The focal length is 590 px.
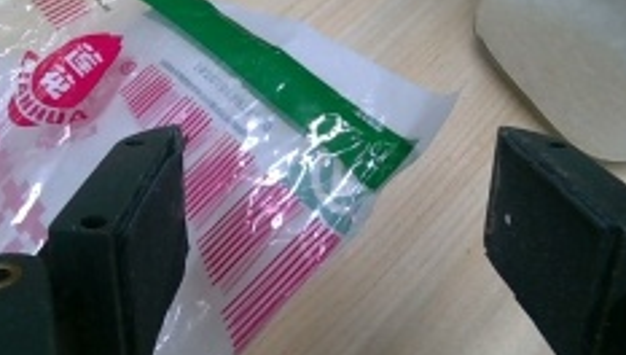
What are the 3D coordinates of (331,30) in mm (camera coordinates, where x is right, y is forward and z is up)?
(6, 198, 50)

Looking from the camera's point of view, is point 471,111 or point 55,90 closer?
point 55,90

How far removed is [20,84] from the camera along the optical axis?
13.6 centimetres

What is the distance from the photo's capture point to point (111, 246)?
0.069m

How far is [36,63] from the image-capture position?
0.451 feet

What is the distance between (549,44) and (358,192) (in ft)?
0.284

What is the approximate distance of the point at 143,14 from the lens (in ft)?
0.454

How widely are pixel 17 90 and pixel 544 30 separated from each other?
13.6 centimetres

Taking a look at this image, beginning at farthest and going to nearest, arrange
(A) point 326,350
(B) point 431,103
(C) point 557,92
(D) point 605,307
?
(C) point 557,92, (A) point 326,350, (B) point 431,103, (D) point 605,307

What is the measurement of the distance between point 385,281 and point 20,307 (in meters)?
0.101

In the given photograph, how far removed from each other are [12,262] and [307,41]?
0.079 m

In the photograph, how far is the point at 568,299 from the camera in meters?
0.071

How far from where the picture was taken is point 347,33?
0.197 meters

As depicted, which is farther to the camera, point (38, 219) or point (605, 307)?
point (38, 219)

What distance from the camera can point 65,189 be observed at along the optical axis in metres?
0.123

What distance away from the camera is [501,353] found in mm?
142

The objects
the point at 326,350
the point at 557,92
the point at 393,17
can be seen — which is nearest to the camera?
the point at 326,350

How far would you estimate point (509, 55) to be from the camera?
176 mm

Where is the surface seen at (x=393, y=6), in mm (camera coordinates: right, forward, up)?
(28, 204, 60)

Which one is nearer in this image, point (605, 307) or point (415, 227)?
point (605, 307)

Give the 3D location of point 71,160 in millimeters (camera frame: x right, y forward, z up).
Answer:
(-52, 125, 4)

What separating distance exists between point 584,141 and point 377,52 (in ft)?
0.226

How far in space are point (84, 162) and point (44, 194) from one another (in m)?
0.011
